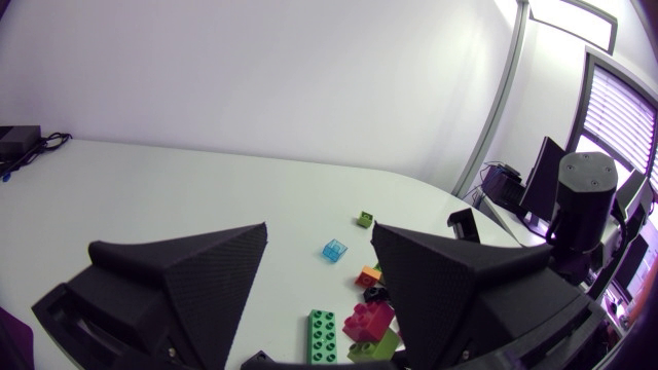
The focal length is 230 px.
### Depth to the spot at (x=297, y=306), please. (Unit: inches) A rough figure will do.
11 inches

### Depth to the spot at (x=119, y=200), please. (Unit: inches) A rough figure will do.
12 inches

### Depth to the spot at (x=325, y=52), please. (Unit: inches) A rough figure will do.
25 inches

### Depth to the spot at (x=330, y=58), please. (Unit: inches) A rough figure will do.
25 inches

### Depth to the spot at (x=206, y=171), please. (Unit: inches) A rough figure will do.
20 inches

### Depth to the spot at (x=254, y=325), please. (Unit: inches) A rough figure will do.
9 inches

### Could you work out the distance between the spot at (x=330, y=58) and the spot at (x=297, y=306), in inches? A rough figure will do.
25 inches

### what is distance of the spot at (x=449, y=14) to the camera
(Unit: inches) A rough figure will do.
29 inches

